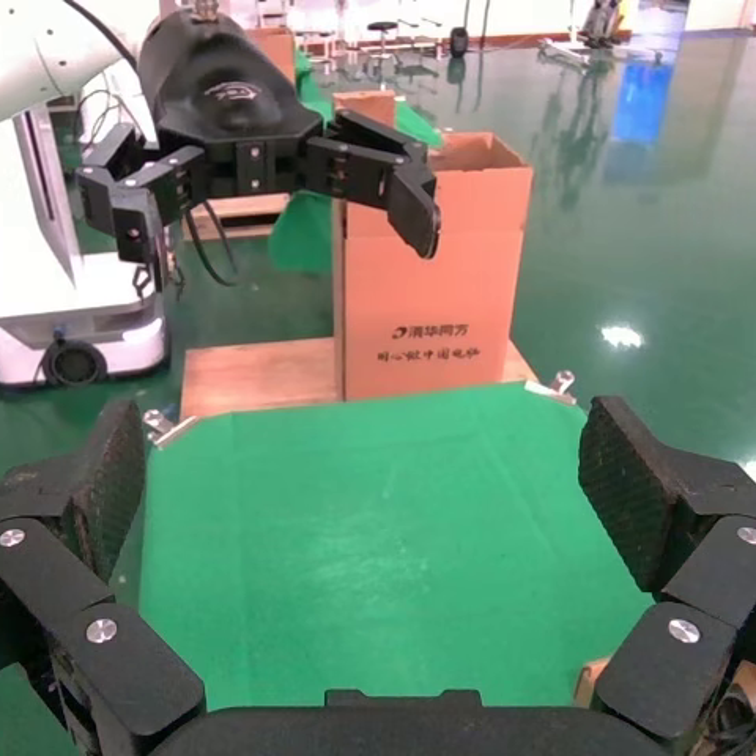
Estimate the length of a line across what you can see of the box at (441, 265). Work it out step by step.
Actual size ≈ 42.3 cm
Edges: (335, 267), (519, 264)
Apparent size = √((519 − 335)² + (267 − 264)²) = 184 px
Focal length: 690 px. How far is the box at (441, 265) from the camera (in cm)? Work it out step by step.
Distance = focal length × actual size / apparent size = 690 × 42.3 / 184 = 158.6 cm
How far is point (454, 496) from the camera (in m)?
0.827
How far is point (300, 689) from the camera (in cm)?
62.6
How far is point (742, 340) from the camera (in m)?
2.381
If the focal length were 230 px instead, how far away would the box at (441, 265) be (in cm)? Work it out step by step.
Distance = focal length × actual size / apparent size = 230 × 42.3 / 184 = 52.9 cm
